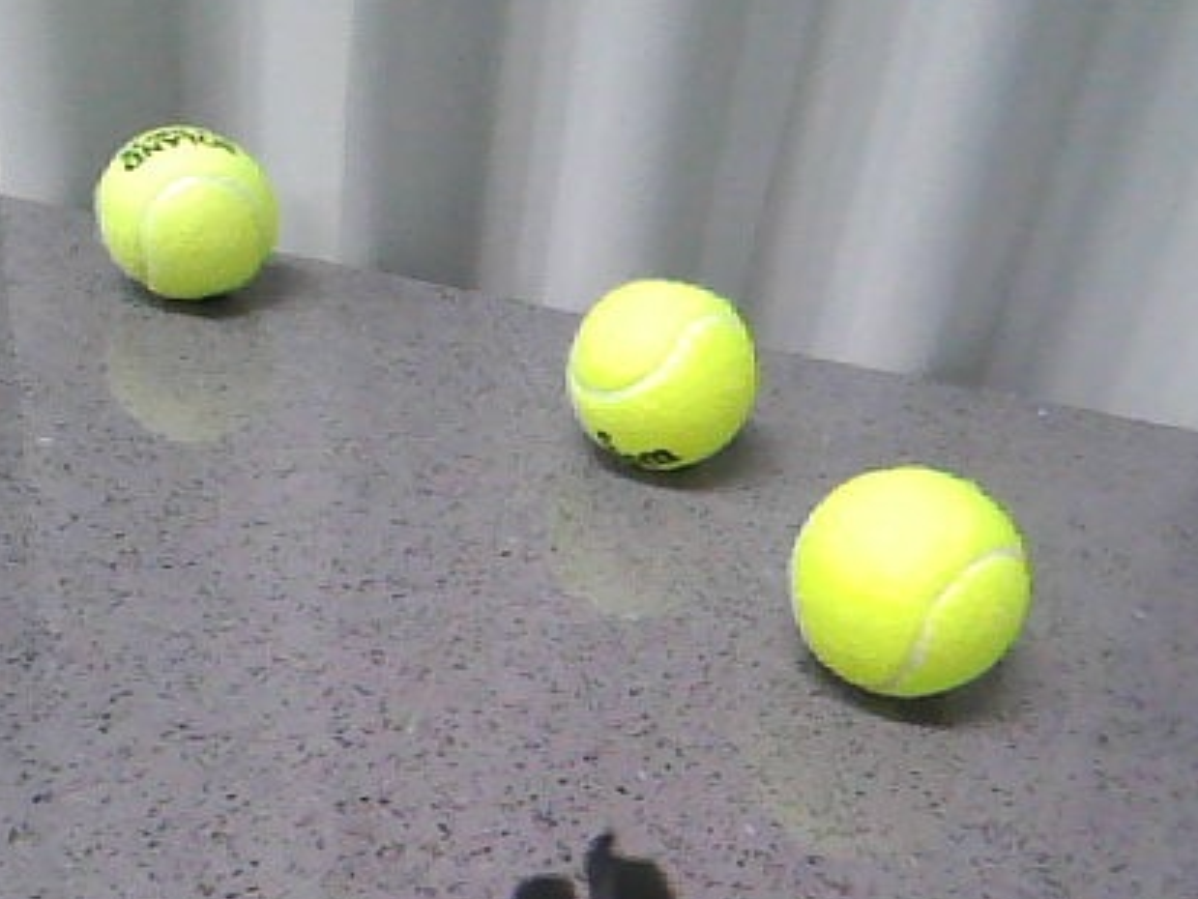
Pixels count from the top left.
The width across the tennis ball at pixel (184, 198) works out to 0.068 m.
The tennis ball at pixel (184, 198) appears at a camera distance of 0.543 m.
